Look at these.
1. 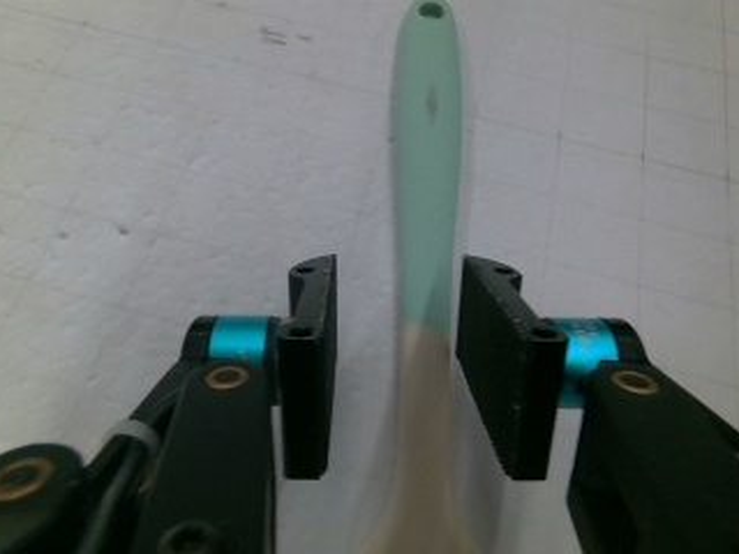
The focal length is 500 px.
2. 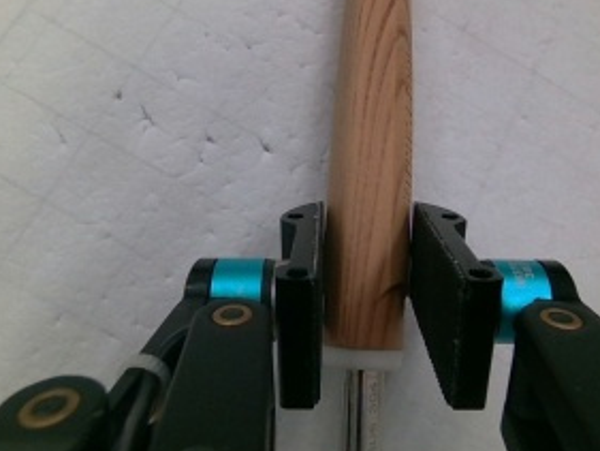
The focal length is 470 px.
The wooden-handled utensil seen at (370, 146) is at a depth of 0.09 meters.
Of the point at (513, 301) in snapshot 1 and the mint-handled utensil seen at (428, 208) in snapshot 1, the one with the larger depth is the mint-handled utensil seen at (428, 208) in snapshot 1.
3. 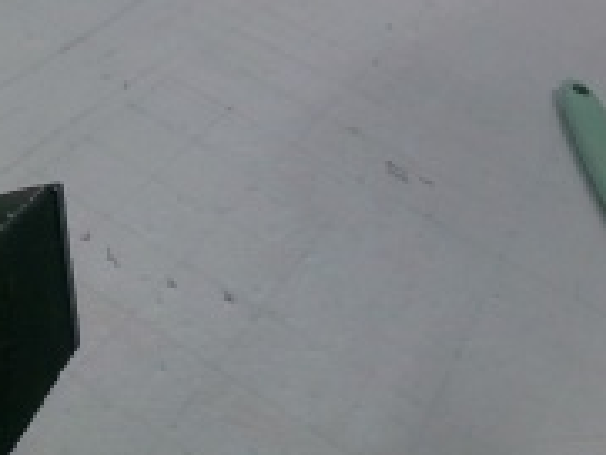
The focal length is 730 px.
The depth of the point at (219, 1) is 0.27 meters.
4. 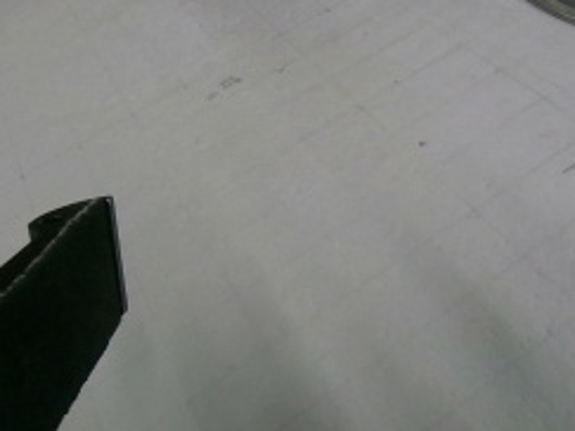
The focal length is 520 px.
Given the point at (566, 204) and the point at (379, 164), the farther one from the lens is the point at (379, 164).
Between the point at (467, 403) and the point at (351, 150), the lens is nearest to the point at (467, 403).
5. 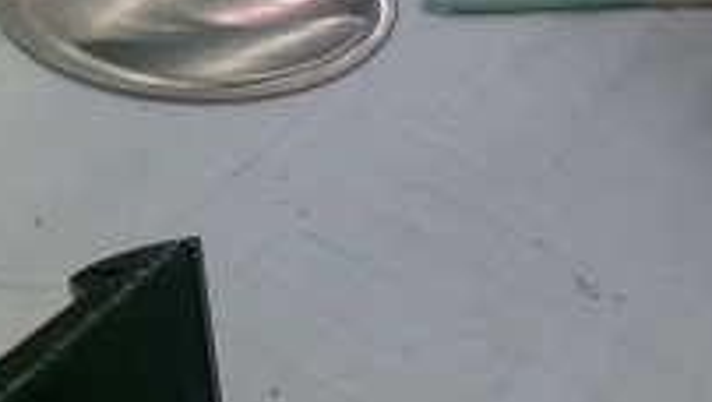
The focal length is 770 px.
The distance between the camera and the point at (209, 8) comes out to 0.31 meters.
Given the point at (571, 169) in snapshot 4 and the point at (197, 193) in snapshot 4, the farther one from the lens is the point at (197, 193) in snapshot 4.
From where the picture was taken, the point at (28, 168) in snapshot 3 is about 0.20 meters away.
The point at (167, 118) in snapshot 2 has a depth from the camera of 0.12 meters.
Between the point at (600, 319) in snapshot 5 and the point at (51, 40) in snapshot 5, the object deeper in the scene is the point at (51, 40) in snapshot 5.
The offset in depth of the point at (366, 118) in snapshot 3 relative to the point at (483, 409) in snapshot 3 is 0.07 meters.
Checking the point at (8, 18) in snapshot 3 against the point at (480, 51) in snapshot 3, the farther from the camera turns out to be the point at (480, 51) in snapshot 3.
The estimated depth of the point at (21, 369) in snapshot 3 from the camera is 0.08 meters.
